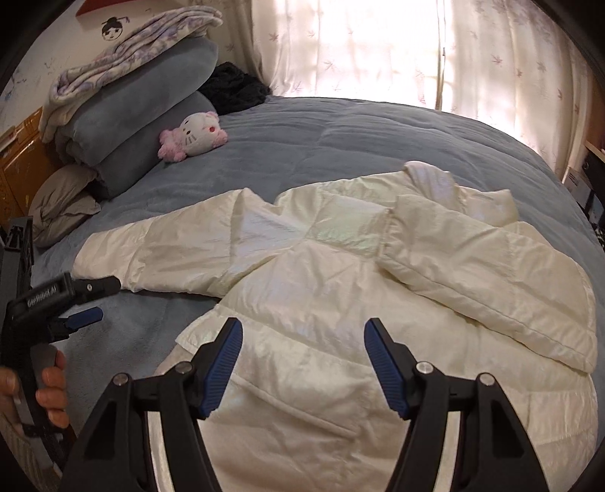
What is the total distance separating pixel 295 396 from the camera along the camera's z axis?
0.521 feet

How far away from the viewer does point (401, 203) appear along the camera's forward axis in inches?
10.53

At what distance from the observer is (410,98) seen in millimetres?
892

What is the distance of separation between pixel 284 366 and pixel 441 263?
195 mm

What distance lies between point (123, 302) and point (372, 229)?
0.366 m

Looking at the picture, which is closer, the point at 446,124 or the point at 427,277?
the point at 427,277

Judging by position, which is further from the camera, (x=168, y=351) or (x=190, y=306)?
(x=190, y=306)

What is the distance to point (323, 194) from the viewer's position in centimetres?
33.4

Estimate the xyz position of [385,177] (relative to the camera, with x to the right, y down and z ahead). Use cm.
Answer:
(12.9, -13.2, 33.6)

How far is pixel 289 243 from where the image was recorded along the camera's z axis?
270mm

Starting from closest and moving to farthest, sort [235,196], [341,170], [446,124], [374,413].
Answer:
[374,413]
[235,196]
[341,170]
[446,124]

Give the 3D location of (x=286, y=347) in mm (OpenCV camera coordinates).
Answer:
(-15, 73, 188)

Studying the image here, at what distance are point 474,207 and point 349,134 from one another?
413 mm

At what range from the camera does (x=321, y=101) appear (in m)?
0.911

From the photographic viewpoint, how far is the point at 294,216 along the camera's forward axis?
311 millimetres

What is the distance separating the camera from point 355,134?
1.870 ft

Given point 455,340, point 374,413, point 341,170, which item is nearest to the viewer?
point 374,413

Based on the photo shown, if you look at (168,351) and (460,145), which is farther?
(460,145)

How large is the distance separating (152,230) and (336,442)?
15.33 inches

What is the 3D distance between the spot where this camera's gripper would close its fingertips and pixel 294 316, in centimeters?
8.0

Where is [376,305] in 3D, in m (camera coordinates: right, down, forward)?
(0.067, 0.041, 0.206)

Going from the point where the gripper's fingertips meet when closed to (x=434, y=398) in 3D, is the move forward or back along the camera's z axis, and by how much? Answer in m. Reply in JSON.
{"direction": "back", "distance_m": 0.074}

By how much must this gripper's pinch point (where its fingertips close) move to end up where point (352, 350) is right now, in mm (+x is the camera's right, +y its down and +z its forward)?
(40, 39, 54)

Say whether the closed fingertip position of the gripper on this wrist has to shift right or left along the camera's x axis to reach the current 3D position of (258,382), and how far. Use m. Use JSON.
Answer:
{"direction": "left", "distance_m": 0.038}

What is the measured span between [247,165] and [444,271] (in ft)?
1.549

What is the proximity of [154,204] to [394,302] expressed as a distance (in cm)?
51.8

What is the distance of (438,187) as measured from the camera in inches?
11.87
